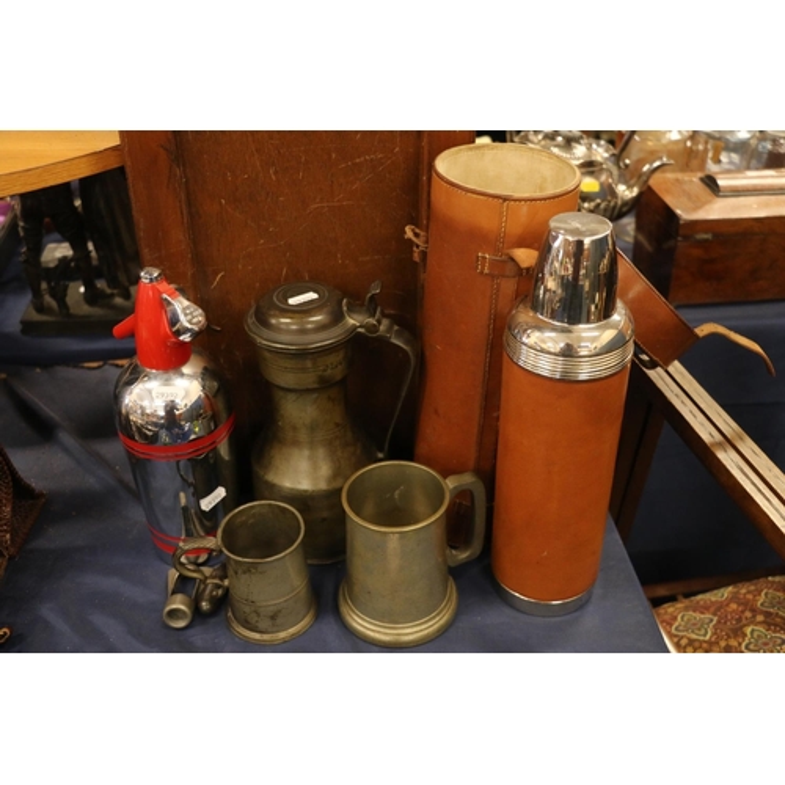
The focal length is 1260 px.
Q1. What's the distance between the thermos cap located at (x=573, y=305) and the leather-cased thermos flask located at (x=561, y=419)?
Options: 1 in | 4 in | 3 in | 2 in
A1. 4 in

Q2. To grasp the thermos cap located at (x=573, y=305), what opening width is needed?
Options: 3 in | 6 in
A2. 3 in

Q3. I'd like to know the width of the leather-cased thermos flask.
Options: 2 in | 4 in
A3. 4 in

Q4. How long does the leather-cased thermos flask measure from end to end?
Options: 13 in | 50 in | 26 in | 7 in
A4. 13 in

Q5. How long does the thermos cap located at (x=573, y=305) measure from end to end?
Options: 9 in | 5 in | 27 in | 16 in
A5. 5 in

